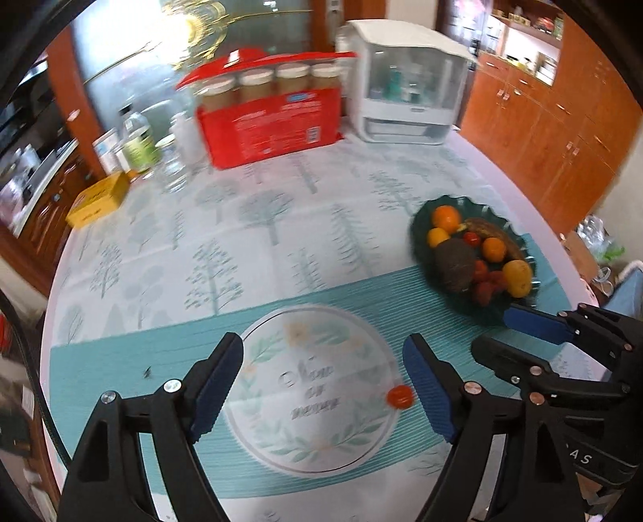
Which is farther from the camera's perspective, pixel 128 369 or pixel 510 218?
pixel 510 218

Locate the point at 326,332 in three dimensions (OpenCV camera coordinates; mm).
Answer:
(8, 70, 283)

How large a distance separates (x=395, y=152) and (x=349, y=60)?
23.2cm

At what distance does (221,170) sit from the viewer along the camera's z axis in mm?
456

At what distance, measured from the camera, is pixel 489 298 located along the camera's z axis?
27.2 centimetres

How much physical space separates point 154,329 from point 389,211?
40.0 cm

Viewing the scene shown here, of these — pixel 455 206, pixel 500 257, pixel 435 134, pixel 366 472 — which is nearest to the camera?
pixel 366 472

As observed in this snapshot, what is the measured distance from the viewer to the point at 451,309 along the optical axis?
0.970 feet

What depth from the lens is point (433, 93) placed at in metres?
0.403

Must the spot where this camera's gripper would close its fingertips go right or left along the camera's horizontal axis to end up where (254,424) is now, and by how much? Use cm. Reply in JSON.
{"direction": "left", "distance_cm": 7.1}

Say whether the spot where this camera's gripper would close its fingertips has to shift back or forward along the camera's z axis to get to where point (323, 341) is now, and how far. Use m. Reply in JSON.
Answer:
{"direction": "forward", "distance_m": 0.146}

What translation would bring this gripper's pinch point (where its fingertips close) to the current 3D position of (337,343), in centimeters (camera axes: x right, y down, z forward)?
(2.1, 4.8, 14.6)

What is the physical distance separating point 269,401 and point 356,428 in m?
0.099

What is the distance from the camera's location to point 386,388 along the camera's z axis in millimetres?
247

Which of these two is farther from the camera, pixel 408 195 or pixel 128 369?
pixel 408 195

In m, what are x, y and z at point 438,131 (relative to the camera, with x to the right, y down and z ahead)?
(0.295, -0.350, 0.491)

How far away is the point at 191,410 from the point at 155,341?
0.906 ft

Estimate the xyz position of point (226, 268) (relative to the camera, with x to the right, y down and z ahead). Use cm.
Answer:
(-13.2, -0.6, 33.0)

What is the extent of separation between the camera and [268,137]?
0.424 meters

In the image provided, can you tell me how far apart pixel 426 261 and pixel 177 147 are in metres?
0.533

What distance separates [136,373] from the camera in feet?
0.795

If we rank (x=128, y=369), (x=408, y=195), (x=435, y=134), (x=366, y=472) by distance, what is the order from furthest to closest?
(x=435, y=134) → (x=408, y=195) → (x=128, y=369) → (x=366, y=472)

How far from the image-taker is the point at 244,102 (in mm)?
339

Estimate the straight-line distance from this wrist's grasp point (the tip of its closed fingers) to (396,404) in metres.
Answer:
0.159

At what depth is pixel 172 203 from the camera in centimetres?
40.8

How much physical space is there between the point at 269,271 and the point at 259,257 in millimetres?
29
